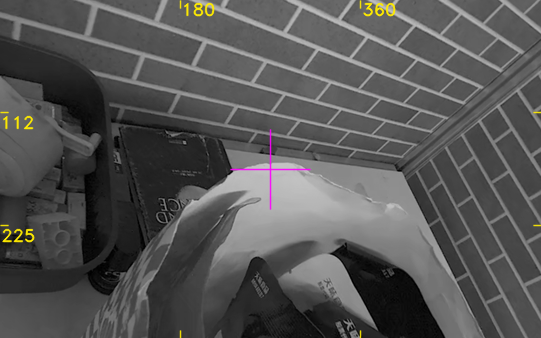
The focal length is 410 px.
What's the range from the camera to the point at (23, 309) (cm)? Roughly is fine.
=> 36
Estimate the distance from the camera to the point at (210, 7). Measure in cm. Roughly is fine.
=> 47
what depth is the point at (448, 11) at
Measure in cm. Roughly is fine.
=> 59
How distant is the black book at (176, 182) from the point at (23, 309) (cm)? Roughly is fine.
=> 21
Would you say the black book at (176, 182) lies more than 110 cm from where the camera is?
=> no
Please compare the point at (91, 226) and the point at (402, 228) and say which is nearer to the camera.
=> point at (402, 228)
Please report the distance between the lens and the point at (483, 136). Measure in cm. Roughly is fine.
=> 80
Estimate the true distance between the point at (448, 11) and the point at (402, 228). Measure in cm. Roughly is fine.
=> 46
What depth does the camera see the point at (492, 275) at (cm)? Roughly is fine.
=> 77
